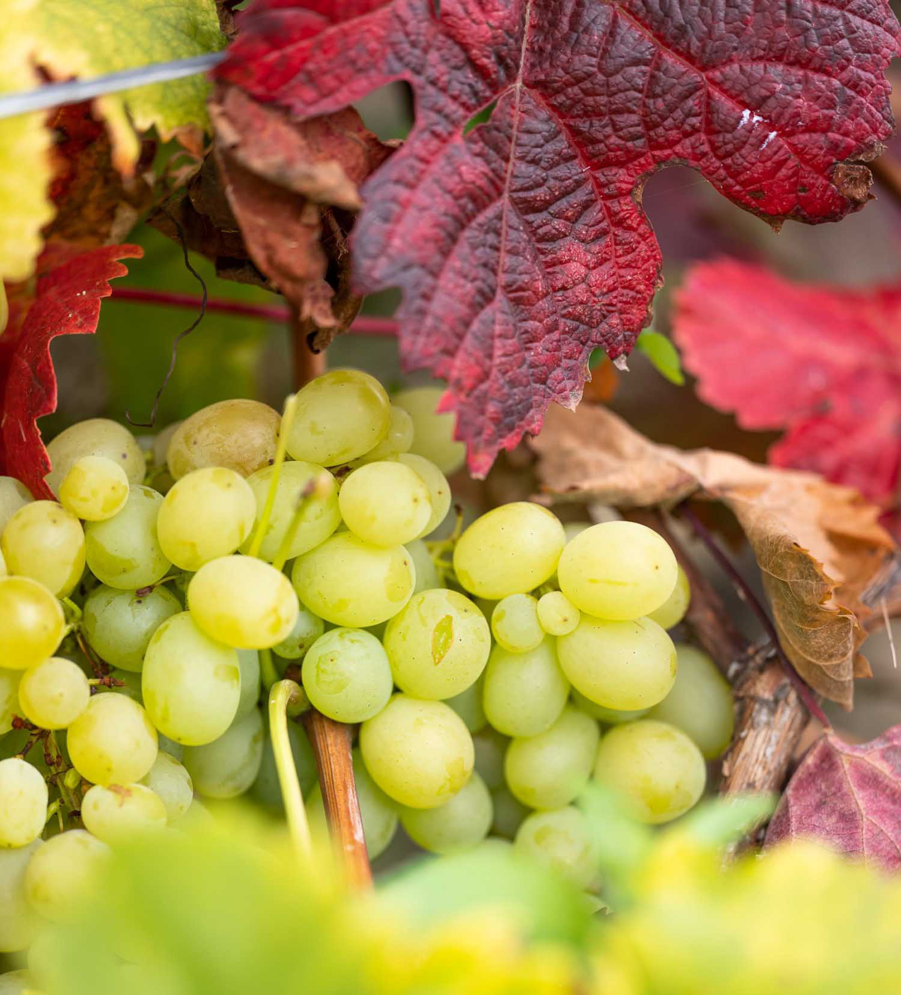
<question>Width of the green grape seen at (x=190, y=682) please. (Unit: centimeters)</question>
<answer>1.6 centimeters</answer>
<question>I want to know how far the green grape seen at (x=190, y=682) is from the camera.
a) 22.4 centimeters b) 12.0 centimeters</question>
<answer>a) 22.4 centimeters</answer>
